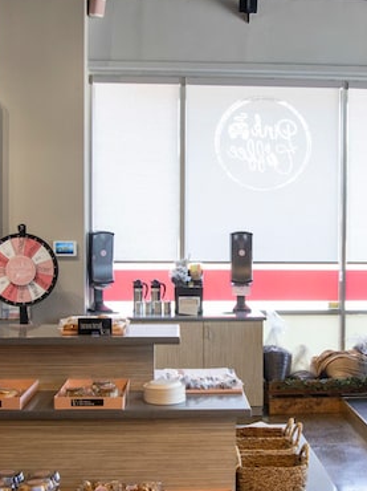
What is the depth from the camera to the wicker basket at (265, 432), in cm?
312.9
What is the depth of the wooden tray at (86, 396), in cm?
256.1
